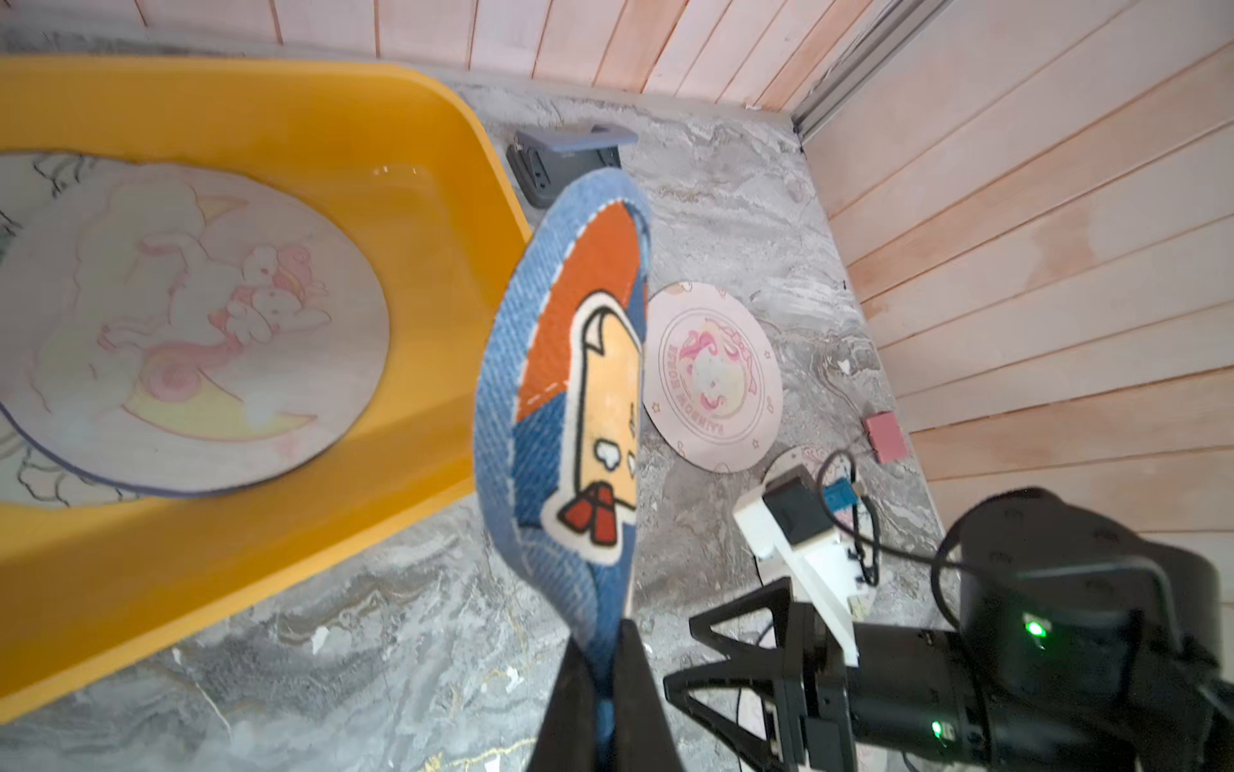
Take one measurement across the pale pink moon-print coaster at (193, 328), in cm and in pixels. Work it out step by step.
Actual span ≈ 17.9 cm
Edges: (194, 167), (194, 496)
Apparent span = 496 - 167 = 329 px
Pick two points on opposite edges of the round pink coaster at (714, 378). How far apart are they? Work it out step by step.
Actual span ≈ 17.2 cm
Edges: (708, 470), (719, 289)
Apparent span = sqrt((719 - 708)^2 + (470 - 289)^2) = 181 px
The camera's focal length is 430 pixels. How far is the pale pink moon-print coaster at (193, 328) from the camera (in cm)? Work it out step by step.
Depth = focal length * actual span / apparent span = 430 * 17.9 / 329 = 23.4 cm
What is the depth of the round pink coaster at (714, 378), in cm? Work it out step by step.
Depth = focal length * actual span / apparent span = 430 * 17.2 / 181 = 40.9 cm
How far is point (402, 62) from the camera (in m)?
0.369
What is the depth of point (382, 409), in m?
0.280
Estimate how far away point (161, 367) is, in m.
0.225
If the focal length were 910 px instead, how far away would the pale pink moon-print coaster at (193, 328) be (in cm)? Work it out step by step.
Depth = focal length * actual span / apparent span = 910 * 17.9 / 329 = 49.5 cm
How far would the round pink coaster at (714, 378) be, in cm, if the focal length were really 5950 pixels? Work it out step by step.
Depth = focal length * actual span / apparent span = 5950 * 17.2 / 181 = 565.4 cm
